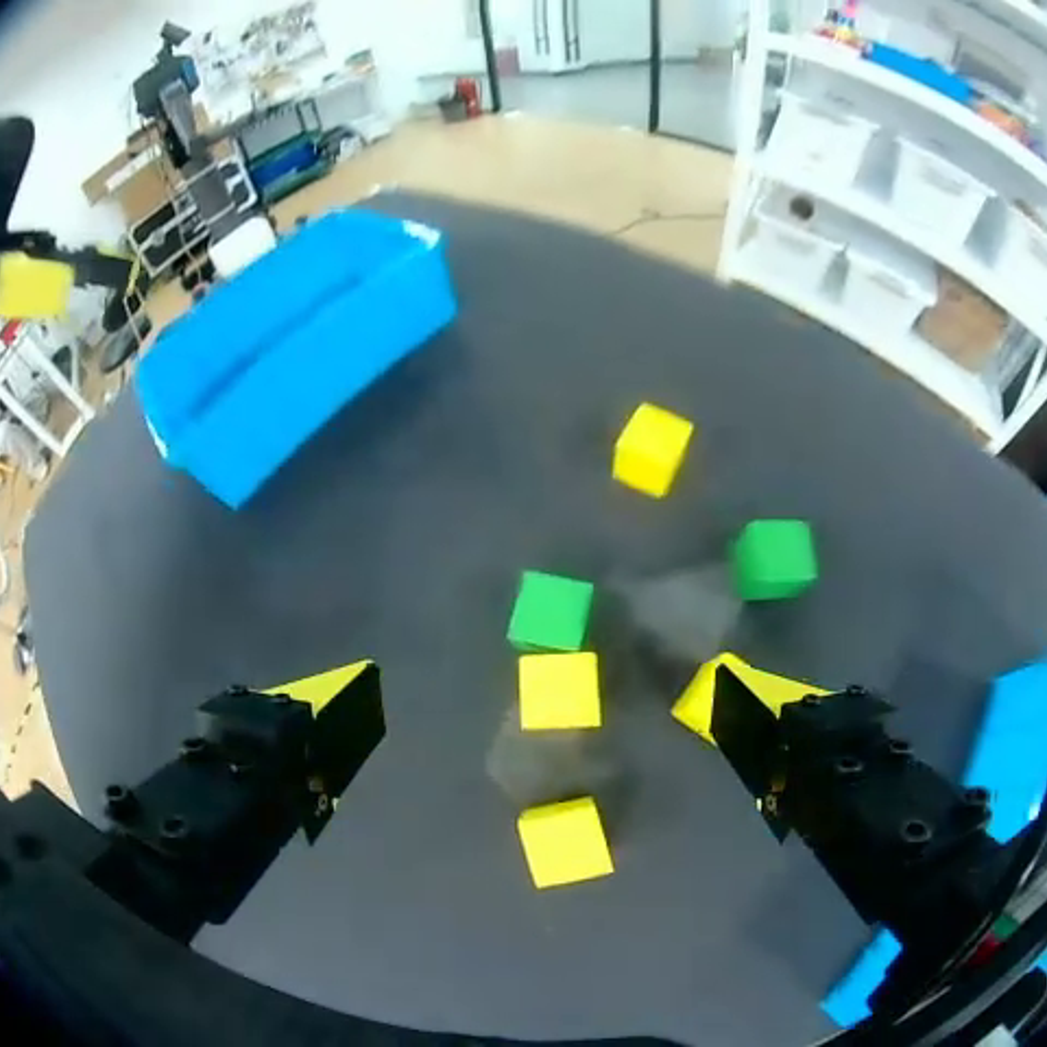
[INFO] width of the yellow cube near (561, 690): 3.1 centimeters
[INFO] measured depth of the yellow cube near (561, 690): 16.7 centimeters
